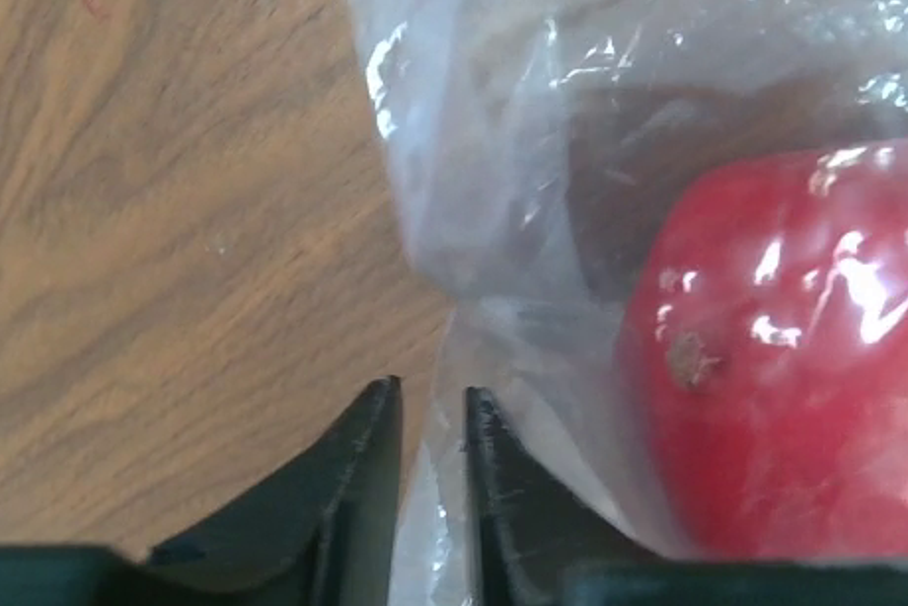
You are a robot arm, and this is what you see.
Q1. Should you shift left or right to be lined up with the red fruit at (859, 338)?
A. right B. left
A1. A

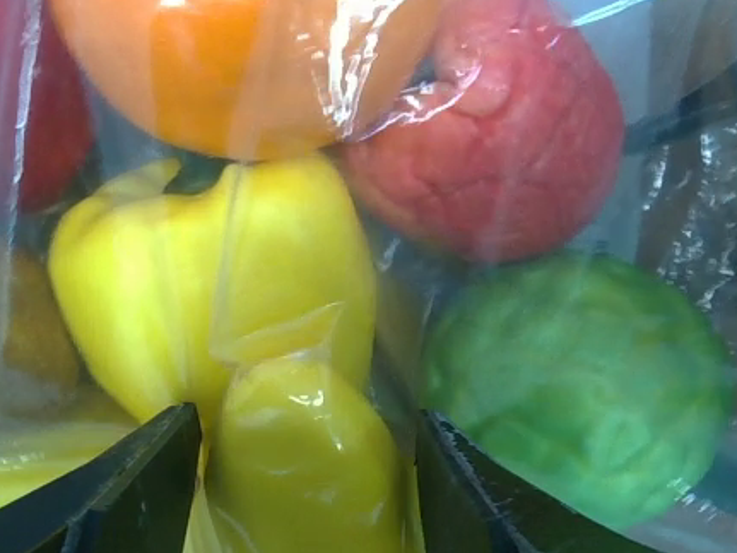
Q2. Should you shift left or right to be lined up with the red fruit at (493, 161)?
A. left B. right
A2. B

